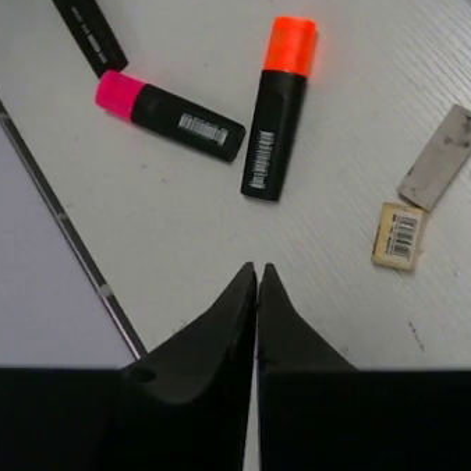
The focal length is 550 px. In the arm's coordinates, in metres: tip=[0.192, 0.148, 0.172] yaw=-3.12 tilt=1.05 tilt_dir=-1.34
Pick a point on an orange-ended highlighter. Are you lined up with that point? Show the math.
Orange-ended highlighter: at (286, 67)
Where the gripper would land if it went straight down: (371, 279)
Error right in the picture: about -0.042 m
Error up in the picture: about 0.118 m
Picture right, in the arm's axes = (cos(yaw), sin(yaw)) = (cos(-3.12), sin(-3.12)) = (-1.000, -0.022)
Picture up, in the arm's axes = (-sin(yaw), cos(yaw)) = (0.022, -1.000)
Move = error right * picture right + error up * picture up = -0.042 * (-1.000, -0.022) + 0.118 * (0.022, -1.000) = (0.045, -0.117) m
Target = tip + move = (0.192, 0.148) + (0.045, -0.117) = (0.237, 0.031) m
Distance to move = sqrt(0.045^2 + (-0.117)^2) = 0.125 m
Lined up (within 0.02 m)? 0.125 >= 0.02, so no
